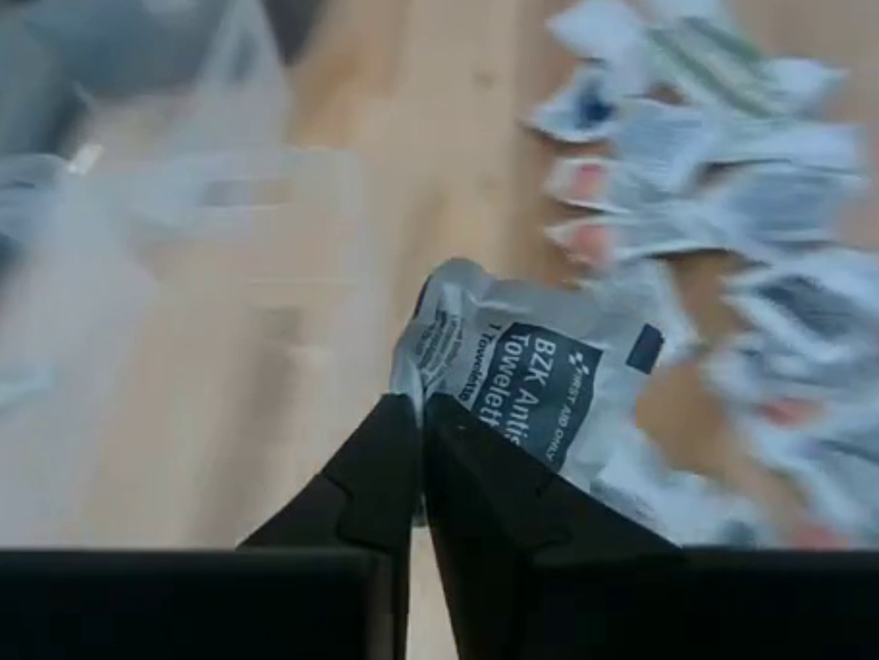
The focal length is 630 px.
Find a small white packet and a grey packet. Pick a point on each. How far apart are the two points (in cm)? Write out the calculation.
Small white packet: at (669, 136), depth: about 28.4 cm
Grey packet: at (540, 354), depth: about 10.9 cm
Gap in the image plane: about 14.1 cm
Depth gap = 28.4 - 10.9 = 17.5 cm
Distance = sqrt(gap in the image plane^2 + depth gap^2) = sqrt(14.1^2 + 17.5^2) = 22.5 cm
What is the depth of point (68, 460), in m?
0.306
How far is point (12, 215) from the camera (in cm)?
35.7
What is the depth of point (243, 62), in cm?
32.5
